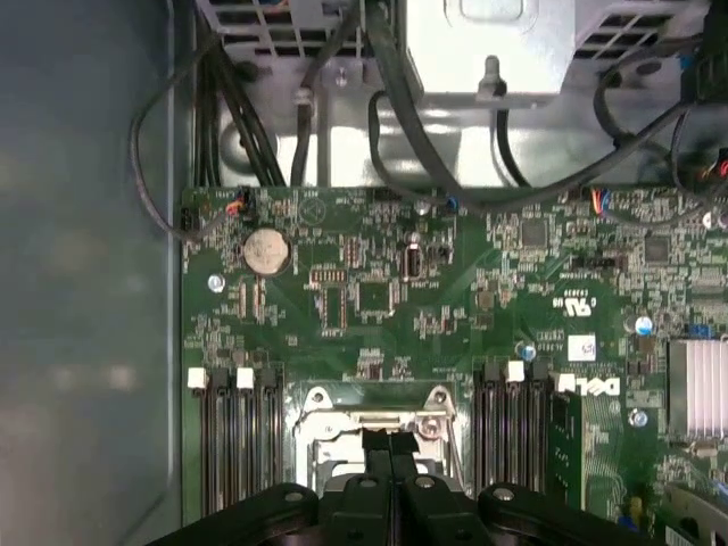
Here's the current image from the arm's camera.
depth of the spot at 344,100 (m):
0.222
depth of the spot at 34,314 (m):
0.115
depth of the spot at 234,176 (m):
0.224
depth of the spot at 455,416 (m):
0.206
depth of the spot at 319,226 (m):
0.208
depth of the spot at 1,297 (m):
0.104
